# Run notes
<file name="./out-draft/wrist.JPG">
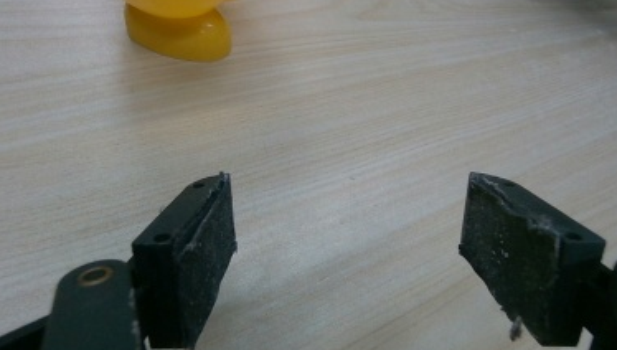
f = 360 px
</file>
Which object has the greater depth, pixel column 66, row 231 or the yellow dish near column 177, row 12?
yellow dish near column 177, row 12
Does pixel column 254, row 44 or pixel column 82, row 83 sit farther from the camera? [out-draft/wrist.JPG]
pixel column 254, row 44
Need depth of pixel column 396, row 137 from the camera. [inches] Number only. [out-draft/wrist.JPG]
6.9
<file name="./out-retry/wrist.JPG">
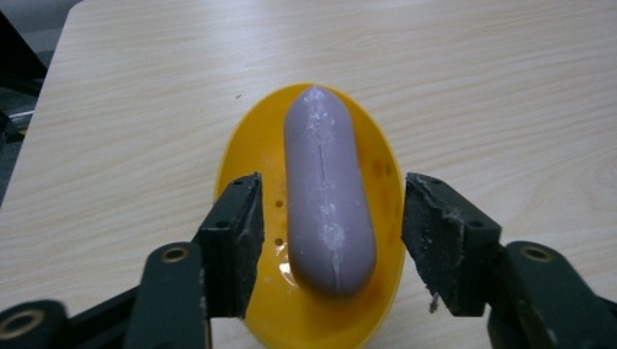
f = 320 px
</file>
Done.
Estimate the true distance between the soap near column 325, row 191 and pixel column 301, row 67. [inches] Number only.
6.7
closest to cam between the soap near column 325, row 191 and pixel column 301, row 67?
soap near column 325, row 191
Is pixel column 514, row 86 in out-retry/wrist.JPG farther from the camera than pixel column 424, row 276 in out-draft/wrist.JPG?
Yes.
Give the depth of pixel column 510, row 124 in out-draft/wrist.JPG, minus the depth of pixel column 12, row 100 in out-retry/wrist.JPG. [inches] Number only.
-36.6
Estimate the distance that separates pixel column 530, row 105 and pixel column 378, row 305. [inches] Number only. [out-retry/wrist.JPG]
8.1
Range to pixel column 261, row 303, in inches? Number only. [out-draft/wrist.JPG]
4.6
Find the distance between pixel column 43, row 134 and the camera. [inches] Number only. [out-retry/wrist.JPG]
8.7
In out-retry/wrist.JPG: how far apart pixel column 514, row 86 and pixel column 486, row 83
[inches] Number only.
0.8
